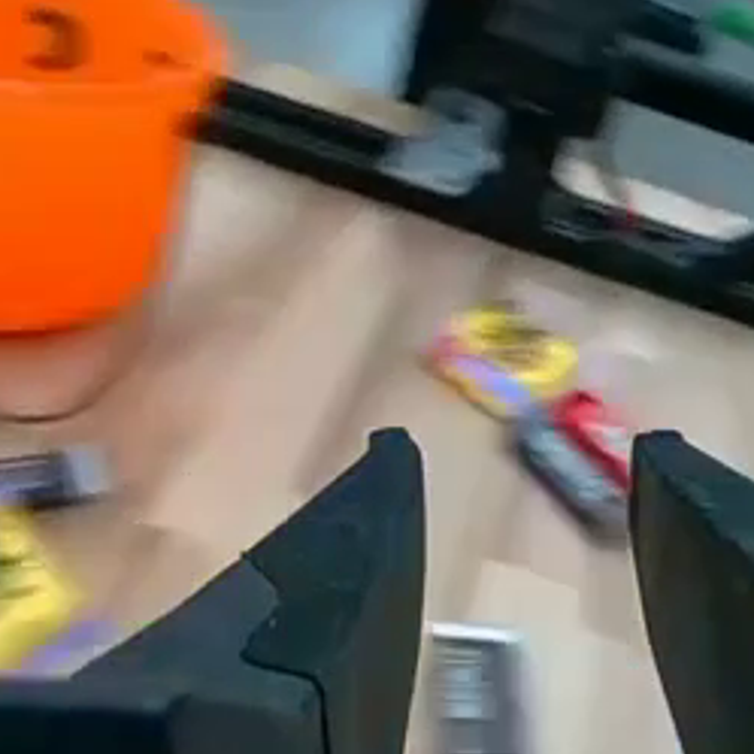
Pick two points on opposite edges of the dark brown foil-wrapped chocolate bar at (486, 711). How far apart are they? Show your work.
Physical span ≈ 3.2 cm
Edges: (440, 717), (524, 708)
Span in the image = √((524 - 440)² + (717 - 708)²) = 84 px
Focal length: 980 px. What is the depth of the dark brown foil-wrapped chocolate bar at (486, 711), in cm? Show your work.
Distance from the camera = focal length × physical span / span in the image = 980 × 3.2 / 84 = 37.3 cm
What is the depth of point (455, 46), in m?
0.98
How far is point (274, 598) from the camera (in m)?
0.07
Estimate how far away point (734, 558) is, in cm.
7.6
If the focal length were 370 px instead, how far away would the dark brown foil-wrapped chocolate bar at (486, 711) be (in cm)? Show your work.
Distance from the camera = focal length × physical span / span in the image = 370 × 3.2 / 84 = 14.1 cm
